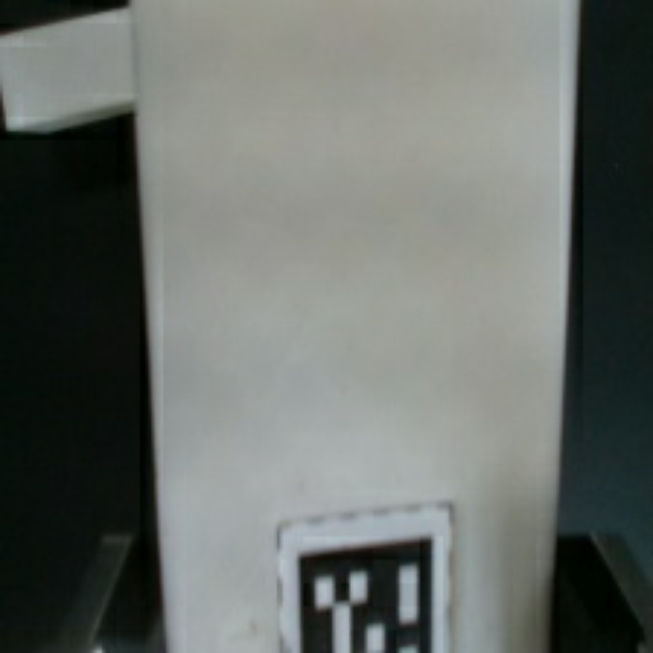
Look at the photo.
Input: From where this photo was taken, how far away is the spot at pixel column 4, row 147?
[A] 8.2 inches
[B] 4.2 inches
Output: A
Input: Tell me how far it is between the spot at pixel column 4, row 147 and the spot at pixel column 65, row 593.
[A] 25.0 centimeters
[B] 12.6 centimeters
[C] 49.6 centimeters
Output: B
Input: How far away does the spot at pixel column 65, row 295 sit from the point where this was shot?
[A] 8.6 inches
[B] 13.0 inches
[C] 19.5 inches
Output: A
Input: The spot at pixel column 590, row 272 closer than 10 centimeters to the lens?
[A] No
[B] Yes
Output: A
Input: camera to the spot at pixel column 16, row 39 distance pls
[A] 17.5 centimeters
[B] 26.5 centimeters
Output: A
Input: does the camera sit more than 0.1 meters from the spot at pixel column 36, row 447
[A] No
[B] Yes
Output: B
